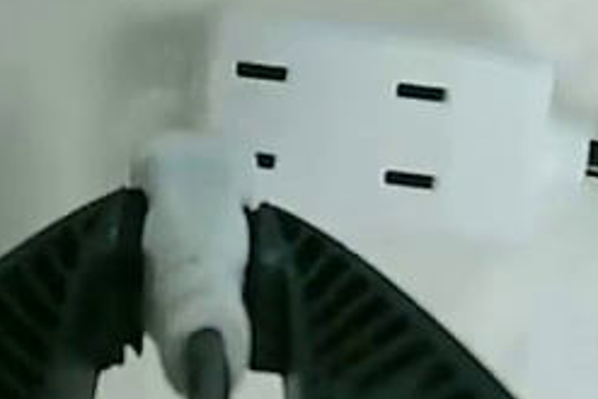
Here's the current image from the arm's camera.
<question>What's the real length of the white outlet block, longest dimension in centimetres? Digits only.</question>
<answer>5.8</answer>
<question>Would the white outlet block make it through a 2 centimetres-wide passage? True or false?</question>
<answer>False.</answer>
